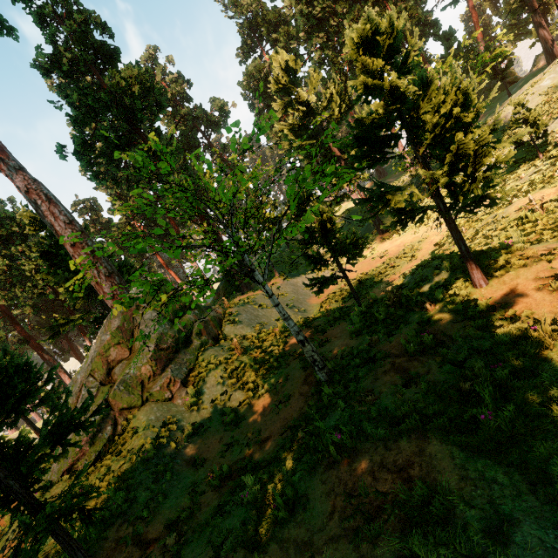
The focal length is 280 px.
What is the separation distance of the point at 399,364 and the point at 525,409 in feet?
7.36

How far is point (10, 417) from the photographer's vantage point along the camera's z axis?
16.3ft

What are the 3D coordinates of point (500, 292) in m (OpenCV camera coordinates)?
(4.92, 0.30, 6.21)

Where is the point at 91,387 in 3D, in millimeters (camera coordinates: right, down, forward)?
(-7232, 4198, 10789)

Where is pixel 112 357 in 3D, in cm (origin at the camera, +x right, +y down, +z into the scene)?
(-687, 327, 1155)

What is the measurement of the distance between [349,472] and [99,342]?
453 inches

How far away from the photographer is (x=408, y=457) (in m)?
3.89

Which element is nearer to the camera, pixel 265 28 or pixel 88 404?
pixel 88 404

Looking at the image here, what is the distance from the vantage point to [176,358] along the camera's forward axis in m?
11.4

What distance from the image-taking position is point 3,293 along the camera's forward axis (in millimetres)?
27172

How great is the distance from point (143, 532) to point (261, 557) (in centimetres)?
353

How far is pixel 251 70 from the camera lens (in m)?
36.8

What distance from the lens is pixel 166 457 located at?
316 inches

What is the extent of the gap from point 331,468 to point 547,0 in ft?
215

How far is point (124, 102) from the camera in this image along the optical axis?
22.2m

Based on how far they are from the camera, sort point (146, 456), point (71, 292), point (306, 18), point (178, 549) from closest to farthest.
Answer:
1. point (178, 549)
2. point (146, 456)
3. point (71, 292)
4. point (306, 18)

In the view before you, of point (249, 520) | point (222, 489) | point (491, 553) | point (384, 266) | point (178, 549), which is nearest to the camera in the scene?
point (491, 553)

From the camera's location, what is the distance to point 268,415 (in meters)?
8.16

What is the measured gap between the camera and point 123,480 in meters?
7.50

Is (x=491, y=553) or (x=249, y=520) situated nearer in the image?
(x=491, y=553)

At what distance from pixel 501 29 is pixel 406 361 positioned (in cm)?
7881

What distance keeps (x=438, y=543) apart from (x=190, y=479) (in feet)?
21.3

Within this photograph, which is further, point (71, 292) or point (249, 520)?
point (71, 292)
